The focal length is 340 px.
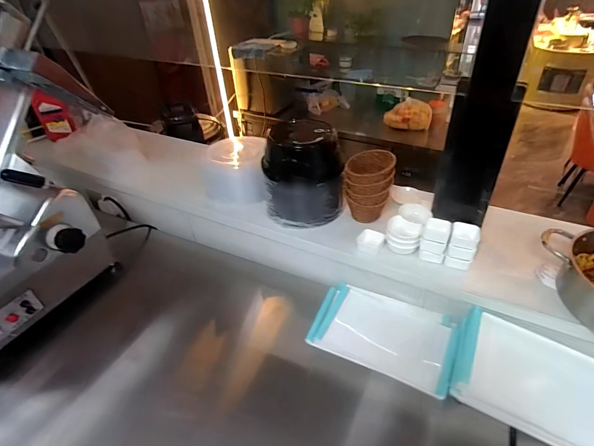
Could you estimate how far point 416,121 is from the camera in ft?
7.952

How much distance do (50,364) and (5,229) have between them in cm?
41.4

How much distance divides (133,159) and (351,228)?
1030mm

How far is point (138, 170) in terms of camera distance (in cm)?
152.5

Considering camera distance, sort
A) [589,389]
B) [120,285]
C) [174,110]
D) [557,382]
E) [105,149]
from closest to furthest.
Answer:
1. [589,389]
2. [557,382]
3. [120,285]
4. [105,149]
5. [174,110]

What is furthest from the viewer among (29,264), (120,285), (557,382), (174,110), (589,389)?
(174,110)

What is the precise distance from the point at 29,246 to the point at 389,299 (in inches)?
39.40

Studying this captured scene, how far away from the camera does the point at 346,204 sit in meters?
0.984

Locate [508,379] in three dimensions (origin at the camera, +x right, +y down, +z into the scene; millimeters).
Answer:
(582, 427, 886)

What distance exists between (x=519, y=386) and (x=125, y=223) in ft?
4.871

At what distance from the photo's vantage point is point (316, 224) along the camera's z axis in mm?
993

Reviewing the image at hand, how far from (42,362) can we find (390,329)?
99.6cm

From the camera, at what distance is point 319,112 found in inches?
108.42

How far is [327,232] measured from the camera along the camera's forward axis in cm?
100.5

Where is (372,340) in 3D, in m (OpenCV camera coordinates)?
(0.246, 0.375, 1.073)

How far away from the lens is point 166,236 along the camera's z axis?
142.5 centimetres

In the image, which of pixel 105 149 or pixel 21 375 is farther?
pixel 105 149

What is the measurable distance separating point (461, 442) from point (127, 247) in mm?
1328

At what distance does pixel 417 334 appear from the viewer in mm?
1041

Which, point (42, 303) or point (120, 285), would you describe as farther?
point (120, 285)

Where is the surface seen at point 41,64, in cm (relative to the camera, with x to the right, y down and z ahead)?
(-53.4, -33.4, 76.4)

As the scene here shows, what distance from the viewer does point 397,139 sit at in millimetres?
2598

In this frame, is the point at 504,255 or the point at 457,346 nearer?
the point at 457,346
